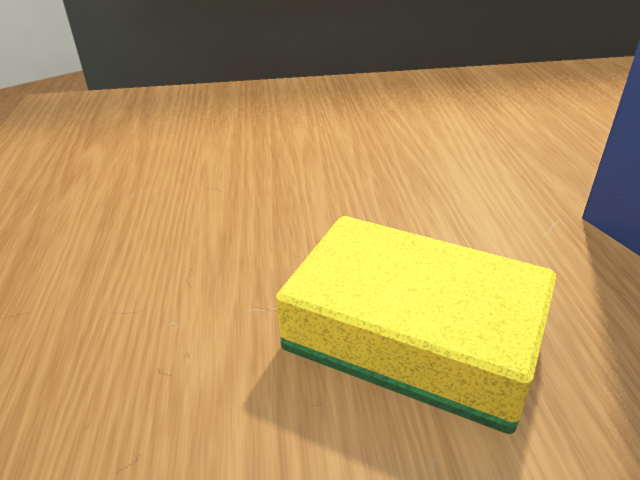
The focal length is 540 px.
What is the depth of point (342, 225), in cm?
23.9
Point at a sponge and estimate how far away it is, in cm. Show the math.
Position in the image: (420, 318)
Opposite edges: (294, 273), (538, 354)
Span in pixels = √((538 - 294)² + (354 - 273)²) = 257 px
Real span ≈ 9.2 cm
Depth = focal length × real span / span in pixels = 540 × 9.2 / 257 = 19.3 cm
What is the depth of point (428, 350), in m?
0.183
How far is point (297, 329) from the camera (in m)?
0.209
